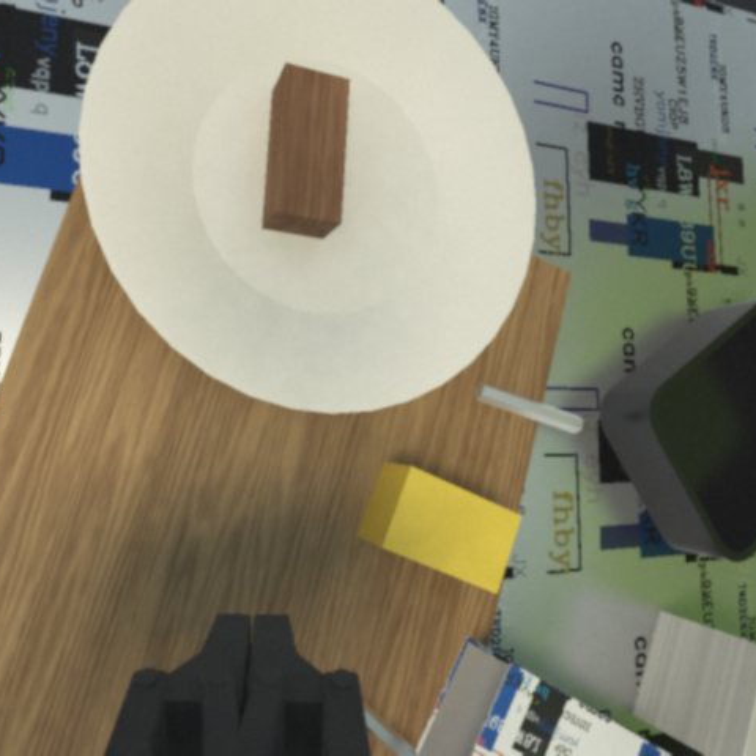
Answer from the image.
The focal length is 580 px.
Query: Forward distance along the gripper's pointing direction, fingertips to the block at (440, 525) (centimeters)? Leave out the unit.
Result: 10.0
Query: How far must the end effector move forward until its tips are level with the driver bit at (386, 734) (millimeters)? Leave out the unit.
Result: 78
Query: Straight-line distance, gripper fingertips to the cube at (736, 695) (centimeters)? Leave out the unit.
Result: 25.9
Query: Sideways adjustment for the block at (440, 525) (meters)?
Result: right 0.073
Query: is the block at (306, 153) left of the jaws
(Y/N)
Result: N
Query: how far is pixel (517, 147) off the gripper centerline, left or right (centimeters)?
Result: right 12.0
